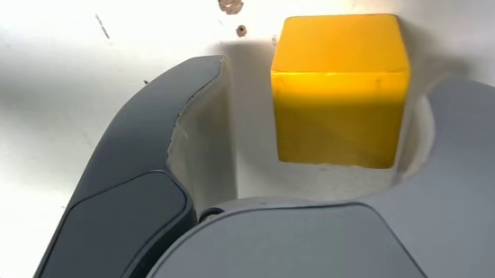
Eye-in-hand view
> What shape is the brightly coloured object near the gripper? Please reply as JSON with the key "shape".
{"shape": "cube"}
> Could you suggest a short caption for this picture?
Gripper reaching for a block
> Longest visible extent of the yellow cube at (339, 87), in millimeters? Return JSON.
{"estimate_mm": 53}
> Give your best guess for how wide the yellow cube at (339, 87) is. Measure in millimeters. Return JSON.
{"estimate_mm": 37}
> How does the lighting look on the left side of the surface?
Very bright, almost washed out
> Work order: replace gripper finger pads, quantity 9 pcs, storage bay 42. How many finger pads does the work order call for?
9 pcs
